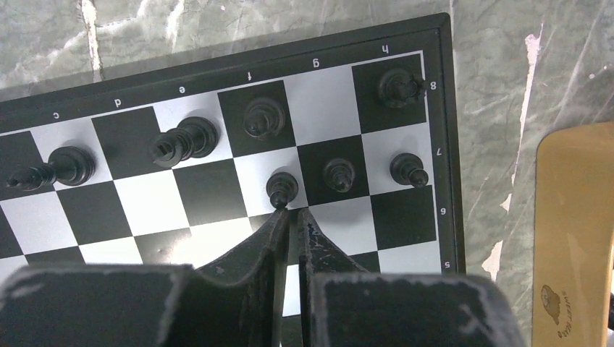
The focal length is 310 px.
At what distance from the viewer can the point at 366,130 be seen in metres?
0.15

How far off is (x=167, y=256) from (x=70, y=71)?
10.9 cm

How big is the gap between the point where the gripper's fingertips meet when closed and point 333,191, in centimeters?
2.4

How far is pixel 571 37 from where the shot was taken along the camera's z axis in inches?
6.05

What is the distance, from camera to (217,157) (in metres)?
0.15

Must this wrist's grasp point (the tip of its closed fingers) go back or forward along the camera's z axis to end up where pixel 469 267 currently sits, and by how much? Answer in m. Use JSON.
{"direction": "forward", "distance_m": 0.038}

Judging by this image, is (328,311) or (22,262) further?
(22,262)

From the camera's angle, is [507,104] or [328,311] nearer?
[328,311]

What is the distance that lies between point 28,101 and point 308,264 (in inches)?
6.35

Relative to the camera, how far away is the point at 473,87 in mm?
160

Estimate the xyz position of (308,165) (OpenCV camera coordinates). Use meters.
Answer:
(0.001, -0.005, 0.155)

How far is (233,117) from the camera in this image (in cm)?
14.9

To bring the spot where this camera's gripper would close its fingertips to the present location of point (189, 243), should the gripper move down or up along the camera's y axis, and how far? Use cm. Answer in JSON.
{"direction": "down", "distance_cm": 1.9}

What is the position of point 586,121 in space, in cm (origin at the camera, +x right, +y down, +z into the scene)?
(14.9, -2.8, 16.4)

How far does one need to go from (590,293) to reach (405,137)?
111 mm

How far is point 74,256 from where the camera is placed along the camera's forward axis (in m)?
0.17

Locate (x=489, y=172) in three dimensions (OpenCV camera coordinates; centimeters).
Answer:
(10.1, -0.2, 17.2)

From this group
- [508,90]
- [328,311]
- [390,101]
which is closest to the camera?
[328,311]

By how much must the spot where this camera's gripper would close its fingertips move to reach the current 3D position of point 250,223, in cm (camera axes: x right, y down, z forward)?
(-2.3, 0.8, 1.4)

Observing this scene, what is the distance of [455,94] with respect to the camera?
147mm

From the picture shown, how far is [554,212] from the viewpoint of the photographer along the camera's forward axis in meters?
0.16

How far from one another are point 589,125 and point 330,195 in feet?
0.46

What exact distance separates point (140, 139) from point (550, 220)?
0.711 feet

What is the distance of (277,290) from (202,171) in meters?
0.08

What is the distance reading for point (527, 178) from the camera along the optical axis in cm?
17.3

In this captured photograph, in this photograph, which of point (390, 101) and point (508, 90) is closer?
point (390, 101)

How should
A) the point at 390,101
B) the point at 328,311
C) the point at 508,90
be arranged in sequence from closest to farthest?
the point at 328,311 → the point at 390,101 → the point at 508,90
